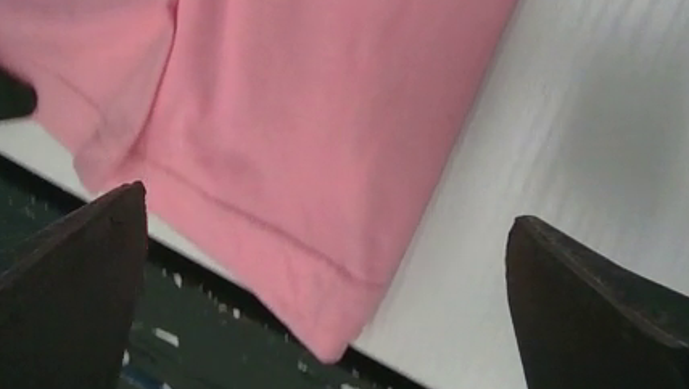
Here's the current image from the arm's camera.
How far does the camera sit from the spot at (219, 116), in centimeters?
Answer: 26.0 cm.
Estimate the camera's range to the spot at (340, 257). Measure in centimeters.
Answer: 25.3 cm.
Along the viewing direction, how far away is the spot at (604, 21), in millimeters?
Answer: 192 mm.
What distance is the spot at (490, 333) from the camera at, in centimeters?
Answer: 23.6 cm.
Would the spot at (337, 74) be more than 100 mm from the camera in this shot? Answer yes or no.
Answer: Yes.
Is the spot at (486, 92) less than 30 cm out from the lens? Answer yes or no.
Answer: Yes.
